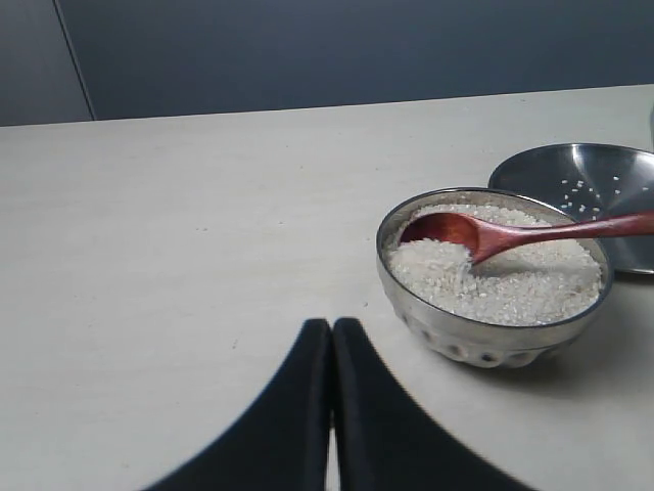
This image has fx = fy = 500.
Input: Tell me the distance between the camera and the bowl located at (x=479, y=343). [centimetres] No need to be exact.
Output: approximately 29 cm
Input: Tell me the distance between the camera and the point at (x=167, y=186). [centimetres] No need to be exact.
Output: approximately 54 cm
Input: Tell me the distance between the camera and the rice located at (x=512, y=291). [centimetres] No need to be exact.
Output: approximately 34 cm
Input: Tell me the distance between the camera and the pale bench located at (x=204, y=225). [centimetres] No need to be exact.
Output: approximately 48 cm
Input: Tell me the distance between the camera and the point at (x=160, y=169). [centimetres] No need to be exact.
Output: approximately 57 cm
